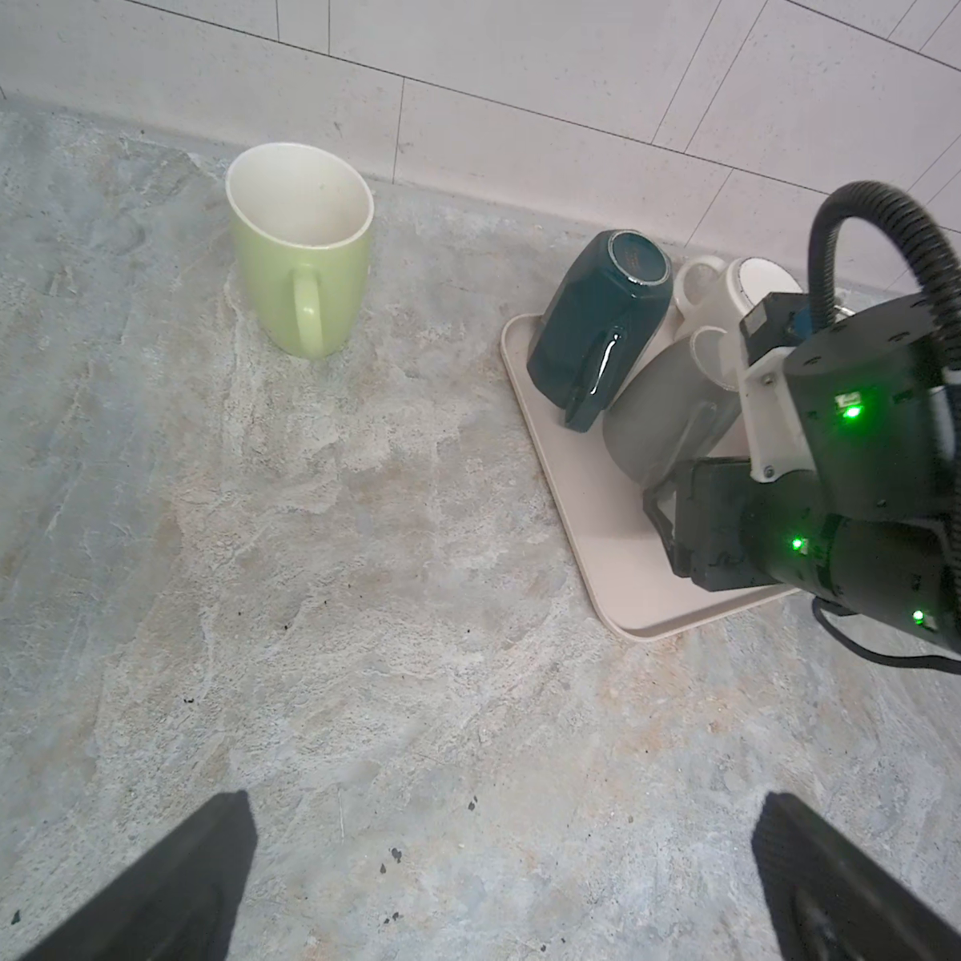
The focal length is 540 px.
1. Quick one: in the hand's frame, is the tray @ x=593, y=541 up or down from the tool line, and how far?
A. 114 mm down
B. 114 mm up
A.
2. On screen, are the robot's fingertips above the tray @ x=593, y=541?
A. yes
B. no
B.
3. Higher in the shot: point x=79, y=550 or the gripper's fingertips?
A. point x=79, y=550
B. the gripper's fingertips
A.
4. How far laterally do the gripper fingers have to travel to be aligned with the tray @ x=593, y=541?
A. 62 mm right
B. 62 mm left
A.
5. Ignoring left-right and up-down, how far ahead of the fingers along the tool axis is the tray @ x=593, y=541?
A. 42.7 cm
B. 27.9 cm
B.
